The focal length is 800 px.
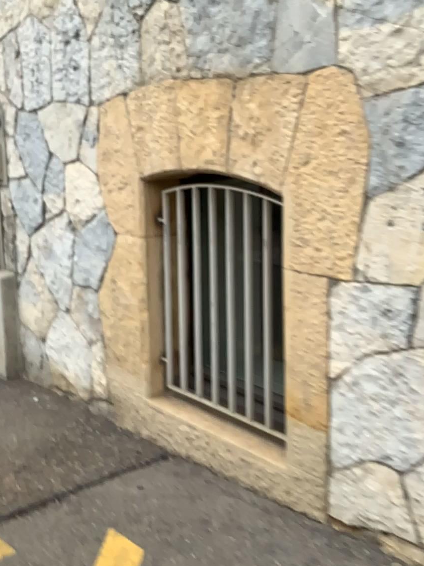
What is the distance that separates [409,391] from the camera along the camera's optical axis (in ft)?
8.11

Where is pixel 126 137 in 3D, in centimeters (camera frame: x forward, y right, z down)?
(343, -37, -63)

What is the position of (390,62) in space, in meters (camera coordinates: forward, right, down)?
(2.32, 0.52, -0.64)

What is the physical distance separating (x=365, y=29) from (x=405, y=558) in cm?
163

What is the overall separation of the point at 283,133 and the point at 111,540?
1459 millimetres

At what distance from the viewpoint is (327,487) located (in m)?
2.81

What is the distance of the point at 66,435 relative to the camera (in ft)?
12.5

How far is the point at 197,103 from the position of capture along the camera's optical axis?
305 cm

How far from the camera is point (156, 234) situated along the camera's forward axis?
11.5ft

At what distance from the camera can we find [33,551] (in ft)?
9.17

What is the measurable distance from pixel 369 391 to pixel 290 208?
646 millimetres

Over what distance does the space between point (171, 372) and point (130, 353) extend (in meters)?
0.21

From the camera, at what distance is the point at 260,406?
141 inches

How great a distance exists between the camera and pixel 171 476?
10.9ft

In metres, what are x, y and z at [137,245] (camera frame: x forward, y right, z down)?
(3.55, -0.33, -0.17)

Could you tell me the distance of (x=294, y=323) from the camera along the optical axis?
2.80 metres
